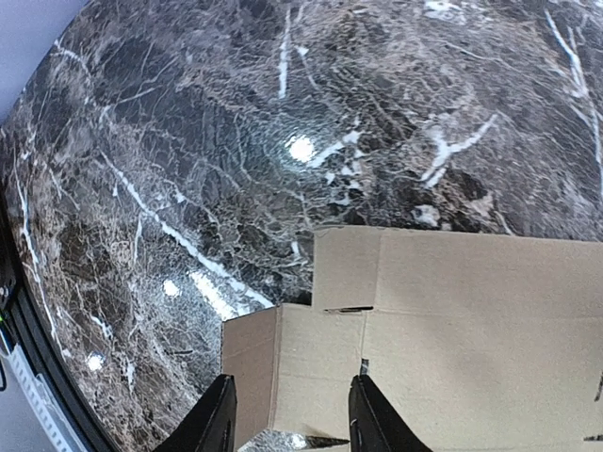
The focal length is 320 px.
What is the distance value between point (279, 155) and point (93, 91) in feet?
0.75

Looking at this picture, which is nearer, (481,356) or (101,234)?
(481,356)

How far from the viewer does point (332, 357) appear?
186 millimetres

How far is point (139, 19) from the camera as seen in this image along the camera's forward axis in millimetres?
266

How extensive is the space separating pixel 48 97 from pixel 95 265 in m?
0.24

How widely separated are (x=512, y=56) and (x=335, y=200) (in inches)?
6.56

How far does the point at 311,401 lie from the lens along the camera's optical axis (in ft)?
0.61

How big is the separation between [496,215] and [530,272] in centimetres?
4.2

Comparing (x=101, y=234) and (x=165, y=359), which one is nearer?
(x=165, y=359)

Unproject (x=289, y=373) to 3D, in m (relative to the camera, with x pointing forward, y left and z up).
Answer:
(0.192, 0.002, -0.093)

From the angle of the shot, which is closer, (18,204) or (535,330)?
(535,330)

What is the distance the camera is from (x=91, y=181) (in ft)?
0.84

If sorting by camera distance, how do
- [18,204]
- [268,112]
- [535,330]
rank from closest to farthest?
[535,330], [268,112], [18,204]

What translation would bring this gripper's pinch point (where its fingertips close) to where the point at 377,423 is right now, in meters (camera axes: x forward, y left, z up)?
(-0.025, -0.021, 0.003)

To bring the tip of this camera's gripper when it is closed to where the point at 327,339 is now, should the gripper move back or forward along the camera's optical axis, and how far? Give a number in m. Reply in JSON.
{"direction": "forward", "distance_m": 0.094}

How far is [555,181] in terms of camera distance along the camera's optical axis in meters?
0.16

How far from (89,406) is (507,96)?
1.422 ft

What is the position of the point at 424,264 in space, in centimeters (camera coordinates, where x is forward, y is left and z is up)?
(17.7, -7.7, -2.2)

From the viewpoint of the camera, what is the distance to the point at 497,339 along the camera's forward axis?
0.523 feet

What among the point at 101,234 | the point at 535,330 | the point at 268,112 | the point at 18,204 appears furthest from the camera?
the point at 18,204

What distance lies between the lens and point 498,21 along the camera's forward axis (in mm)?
172

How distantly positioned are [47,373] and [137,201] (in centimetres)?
23.4

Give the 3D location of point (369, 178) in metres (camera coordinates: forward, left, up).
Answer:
(0.190, -0.047, 0.029)

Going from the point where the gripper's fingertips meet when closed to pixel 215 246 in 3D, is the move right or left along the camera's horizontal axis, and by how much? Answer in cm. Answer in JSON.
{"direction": "left", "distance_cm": 5.3}

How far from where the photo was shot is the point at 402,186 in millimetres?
184

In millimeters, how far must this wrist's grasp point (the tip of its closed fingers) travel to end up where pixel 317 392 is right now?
107

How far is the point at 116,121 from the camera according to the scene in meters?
0.25
